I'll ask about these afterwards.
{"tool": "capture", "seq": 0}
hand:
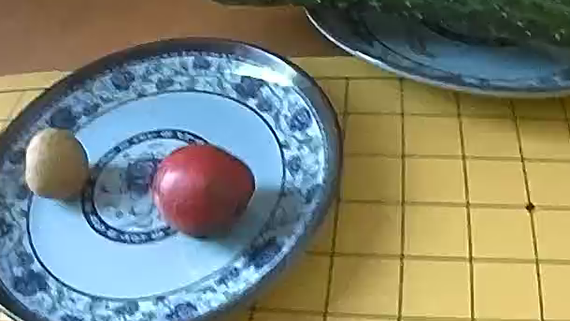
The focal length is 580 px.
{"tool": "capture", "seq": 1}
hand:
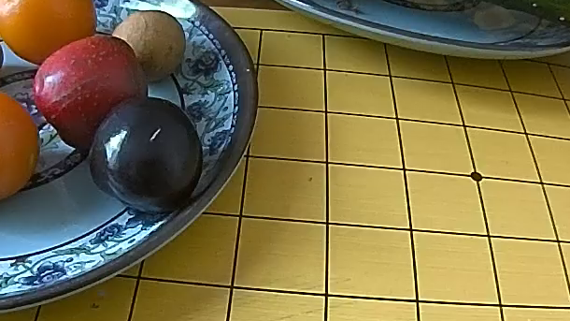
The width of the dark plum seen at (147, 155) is 2.8 cm.
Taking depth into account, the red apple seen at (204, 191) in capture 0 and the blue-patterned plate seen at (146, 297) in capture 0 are 4.1 cm apart.
